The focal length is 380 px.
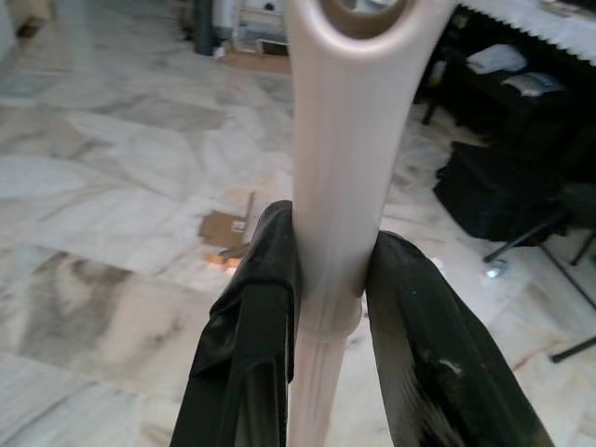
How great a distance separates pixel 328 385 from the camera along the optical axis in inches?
5.35

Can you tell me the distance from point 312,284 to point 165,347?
0.94 m

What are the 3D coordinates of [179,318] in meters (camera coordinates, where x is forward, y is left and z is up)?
(0.986, 0.322, -0.239)

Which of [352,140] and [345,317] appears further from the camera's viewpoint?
[345,317]

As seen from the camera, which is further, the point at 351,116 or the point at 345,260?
the point at 345,260

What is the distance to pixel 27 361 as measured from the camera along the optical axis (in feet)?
2.76

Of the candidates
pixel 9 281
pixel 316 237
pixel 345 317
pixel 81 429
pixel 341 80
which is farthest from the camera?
pixel 9 281

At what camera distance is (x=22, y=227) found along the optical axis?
109.3cm

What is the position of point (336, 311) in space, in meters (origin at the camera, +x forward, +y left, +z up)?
(0.102, -0.010, -0.023)

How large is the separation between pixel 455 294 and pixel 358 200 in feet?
0.09

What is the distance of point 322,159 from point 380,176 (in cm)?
1.2

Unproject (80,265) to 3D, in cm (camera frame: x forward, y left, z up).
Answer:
(104.0, 61.8, -10.6)

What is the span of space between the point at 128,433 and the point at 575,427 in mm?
1137

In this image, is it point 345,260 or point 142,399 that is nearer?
point 345,260

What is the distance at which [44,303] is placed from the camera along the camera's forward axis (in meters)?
0.94

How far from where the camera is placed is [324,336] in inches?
4.40

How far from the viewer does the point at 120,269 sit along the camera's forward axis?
1.06 meters

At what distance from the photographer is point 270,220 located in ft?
0.29

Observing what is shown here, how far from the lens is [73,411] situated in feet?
2.61

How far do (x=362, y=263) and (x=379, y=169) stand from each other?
27 millimetres

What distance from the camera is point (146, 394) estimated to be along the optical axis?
0.84 m

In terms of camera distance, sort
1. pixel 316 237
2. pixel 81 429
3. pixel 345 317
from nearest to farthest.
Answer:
pixel 316 237, pixel 345 317, pixel 81 429

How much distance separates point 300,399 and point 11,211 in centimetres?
133.0
